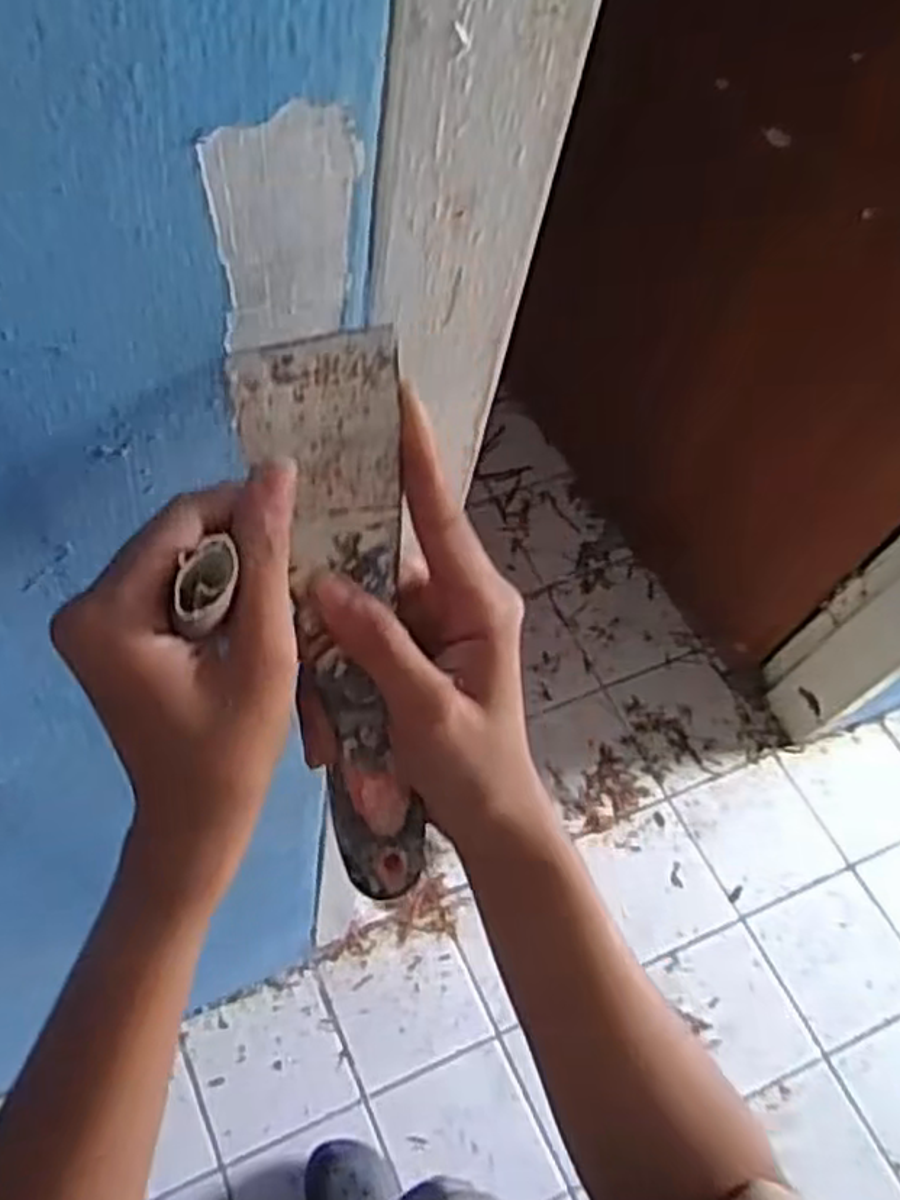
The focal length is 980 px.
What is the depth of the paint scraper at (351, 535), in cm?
31.6
